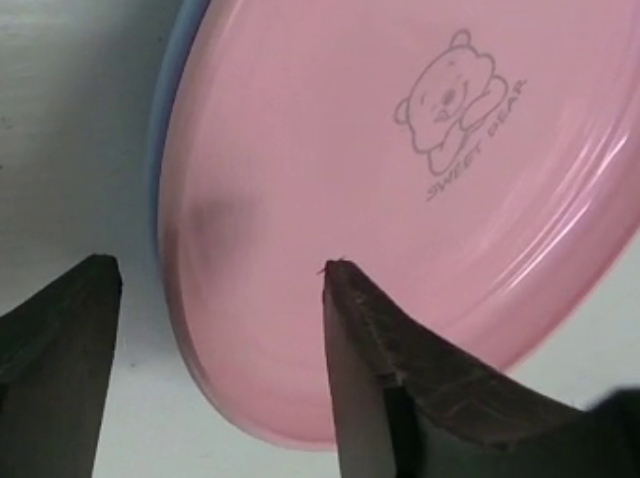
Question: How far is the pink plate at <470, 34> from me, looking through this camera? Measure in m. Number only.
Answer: 0.191

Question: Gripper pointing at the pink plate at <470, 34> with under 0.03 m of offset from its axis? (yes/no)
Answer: no

